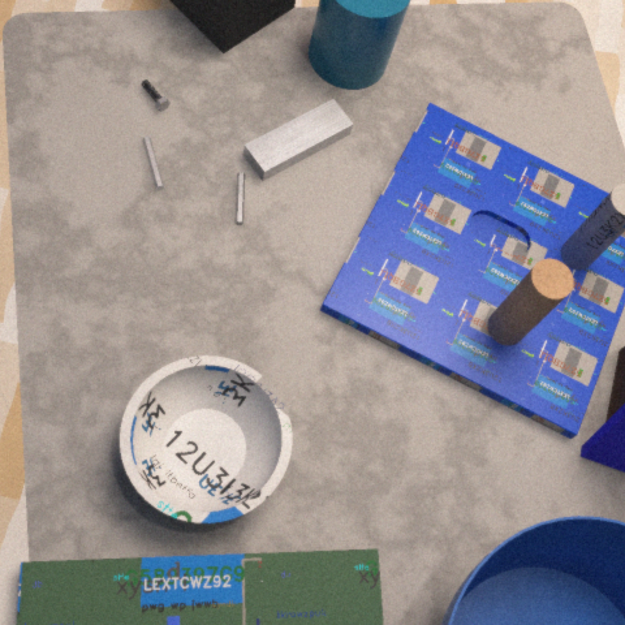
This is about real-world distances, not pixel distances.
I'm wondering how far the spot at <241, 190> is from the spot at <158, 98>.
76mm.

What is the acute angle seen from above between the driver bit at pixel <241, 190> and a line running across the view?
90°.

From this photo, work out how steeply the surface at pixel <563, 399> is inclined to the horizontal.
0°.

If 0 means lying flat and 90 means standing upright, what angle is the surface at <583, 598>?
0°.

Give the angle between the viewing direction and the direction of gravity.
24°.

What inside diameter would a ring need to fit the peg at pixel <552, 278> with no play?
22mm.

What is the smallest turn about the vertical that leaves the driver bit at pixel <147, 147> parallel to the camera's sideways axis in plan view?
73°.

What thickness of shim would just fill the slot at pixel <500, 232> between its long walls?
21mm.

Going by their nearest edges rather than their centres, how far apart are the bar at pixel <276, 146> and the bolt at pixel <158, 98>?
53mm.

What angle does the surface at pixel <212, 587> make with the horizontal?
0°.

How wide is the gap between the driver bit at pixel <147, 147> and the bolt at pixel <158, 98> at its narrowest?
19mm.

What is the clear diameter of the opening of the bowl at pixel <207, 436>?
73mm.

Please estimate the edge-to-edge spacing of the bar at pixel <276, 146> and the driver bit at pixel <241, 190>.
7mm.

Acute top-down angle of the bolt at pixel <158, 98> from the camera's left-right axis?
51°.

